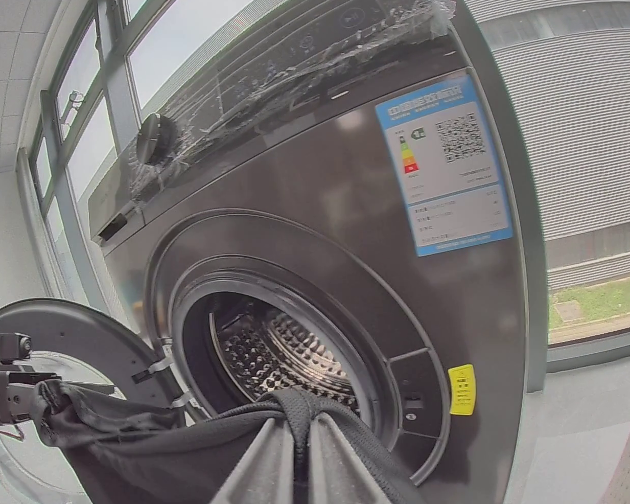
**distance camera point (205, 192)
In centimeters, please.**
Around 25.5 centimeters.

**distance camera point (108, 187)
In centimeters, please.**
Around 34.9 centimeters.

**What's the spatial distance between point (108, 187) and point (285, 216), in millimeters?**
Around 336 millimeters.

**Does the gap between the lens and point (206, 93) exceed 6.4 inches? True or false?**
True.

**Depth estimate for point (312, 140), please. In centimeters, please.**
Around 19.7 centimeters.

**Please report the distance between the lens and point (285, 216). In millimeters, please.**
Around 226 millimeters.

